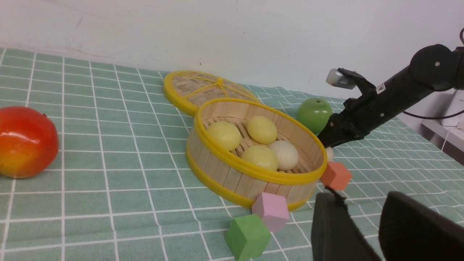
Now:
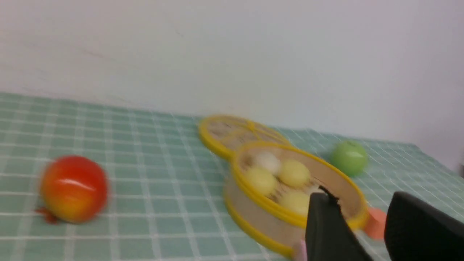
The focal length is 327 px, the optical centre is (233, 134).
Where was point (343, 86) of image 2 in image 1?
[315, 42]
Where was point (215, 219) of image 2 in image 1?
[176, 173]
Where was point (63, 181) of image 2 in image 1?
[3, 133]
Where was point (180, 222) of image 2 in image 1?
[137, 177]
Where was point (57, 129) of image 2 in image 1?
[5, 80]
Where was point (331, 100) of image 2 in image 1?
[303, 57]
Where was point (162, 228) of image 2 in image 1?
[118, 183]
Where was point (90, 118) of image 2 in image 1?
[43, 70]
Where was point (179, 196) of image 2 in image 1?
[138, 151]
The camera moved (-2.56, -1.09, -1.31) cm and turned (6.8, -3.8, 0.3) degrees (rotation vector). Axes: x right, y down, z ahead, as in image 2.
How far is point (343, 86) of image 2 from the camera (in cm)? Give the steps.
In image 1: (315, 42)
Lens distortion: small
Corrected for the turn = (315, 42) rotated by (-6.8, 3.8, -0.3) degrees = (336, 81)
Parallax in x = 336 - 343 = -7 px, too small to triangulate
Depth by eye ≈ 91.8 cm
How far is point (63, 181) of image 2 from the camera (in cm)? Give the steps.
In image 1: (3, 133)
Lens distortion: small
Corrected for the turn = (3, 133) rotated by (-6.8, 3.8, -0.3) degrees = (33, 172)
Parallax in x = 33 - 63 = -30 px
Pixels from centre = 33 - 233 = -200 px
Depth = (focal length * move right - pixels from centre * move ahead) / parallax = (327 * (-2.56) - (-200) * (-1.31)) / (-30) = (-837.12 - 262) / (-30) = -1099.12 / (-30) = 36.6 cm
